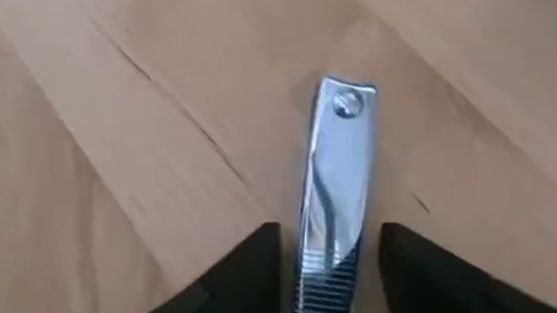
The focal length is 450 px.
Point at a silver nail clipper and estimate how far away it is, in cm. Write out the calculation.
Pixel: (345, 104)
Edge pixels: (300, 244), (358, 251)
Size in pixels = sqrt((358 - 300)^2 + (251 - 244)^2) = 58 px
Physical size ≈ 1.2 cm
Depth = focal length * physical size / size in pixels = 450 * 1.2 / 58 = 9.3 cm
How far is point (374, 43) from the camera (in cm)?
11.8
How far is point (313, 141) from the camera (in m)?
0.101
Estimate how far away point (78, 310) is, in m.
0.100
